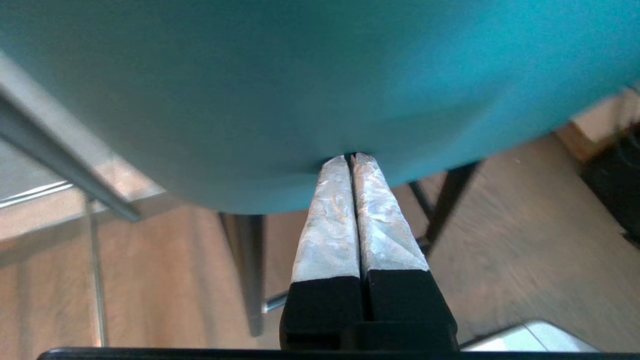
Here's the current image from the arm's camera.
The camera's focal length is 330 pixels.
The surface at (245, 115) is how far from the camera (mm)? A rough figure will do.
The camera is separated from the surface at (245, 115) by 106 mm.
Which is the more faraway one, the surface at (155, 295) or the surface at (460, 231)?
Ranking the surface at (155, 295) and the surface at (460, 231) by depth, the farther comes out as the surface at (460, 231).
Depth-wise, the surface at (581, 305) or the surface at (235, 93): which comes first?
Comparing the surface at (581, 305) and the surface at (235, 93), the smaller distance from the camera belongs to the surface at (235, 93).
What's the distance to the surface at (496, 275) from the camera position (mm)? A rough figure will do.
The distance between the lens and the surface at (496, 275) is 733 mm.
